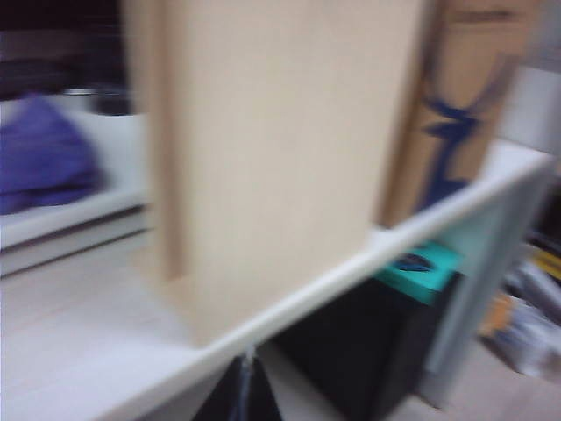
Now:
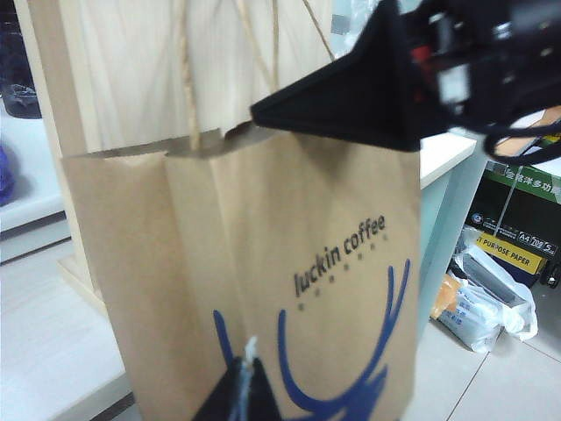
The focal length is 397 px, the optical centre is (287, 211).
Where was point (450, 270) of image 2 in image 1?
[504, 288]
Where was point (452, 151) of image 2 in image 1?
[515, 165]
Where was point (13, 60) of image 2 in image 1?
[98, 58]
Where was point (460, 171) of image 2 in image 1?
[524, 185]
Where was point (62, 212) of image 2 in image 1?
[139, 204]
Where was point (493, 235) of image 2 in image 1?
[552, 254]
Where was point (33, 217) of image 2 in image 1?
[115, 207]
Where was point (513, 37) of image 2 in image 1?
out of view
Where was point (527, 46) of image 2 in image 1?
out of view
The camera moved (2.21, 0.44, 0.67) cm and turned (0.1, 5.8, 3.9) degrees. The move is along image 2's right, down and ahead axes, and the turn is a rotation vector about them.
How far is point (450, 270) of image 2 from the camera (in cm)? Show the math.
Same point in image 1: (504, 288)
Lens distortion: small
Corrected for the turn = (504, 288) rotated by (-0.1, -5.8, -3.9) degrees = (459, 272)
Disparity in x = 459 - 450 = 9 px, too small to triangulate
Depth: about 112.9 cm
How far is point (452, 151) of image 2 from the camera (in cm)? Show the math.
Same point in image 1: (515, 165)
Lens distortion: small
Corrected for the turn = (515, 165) rotated by (-0.1, -5.8, -3.9) degrees = (461, 155)
Disparity in x = 461 - 452 = 9 px, too small to triangulate
Depth: about 68.1 cm
